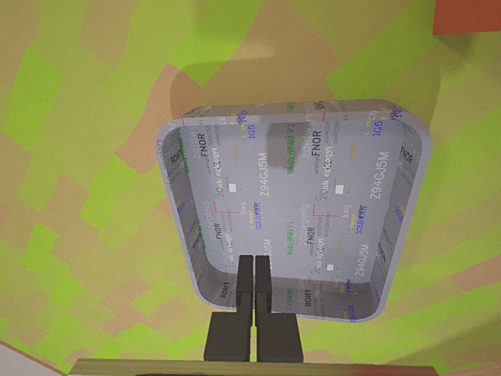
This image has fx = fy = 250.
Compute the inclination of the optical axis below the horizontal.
58°
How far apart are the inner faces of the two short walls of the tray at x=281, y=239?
15.8 centimetres
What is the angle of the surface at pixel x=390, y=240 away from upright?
0°
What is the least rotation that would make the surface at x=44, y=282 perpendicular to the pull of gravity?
0°
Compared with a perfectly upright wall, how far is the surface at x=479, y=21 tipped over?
0°
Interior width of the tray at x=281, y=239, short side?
14.1 centimetres
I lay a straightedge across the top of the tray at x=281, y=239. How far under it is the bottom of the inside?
2.5 centimetres
